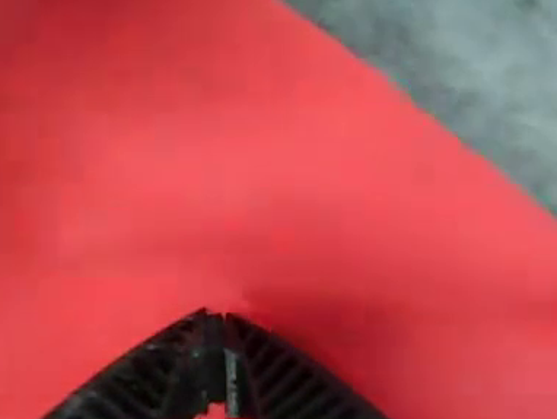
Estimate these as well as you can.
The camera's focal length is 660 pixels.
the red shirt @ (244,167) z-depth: 5.2 inches
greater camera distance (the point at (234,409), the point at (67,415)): The point at (234,409)
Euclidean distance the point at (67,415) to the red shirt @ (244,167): 2.3 inches
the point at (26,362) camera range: 5.7 inches
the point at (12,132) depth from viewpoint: 5.2 inches
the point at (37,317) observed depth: 5.6 inches
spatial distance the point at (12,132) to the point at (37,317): 1.6 inches
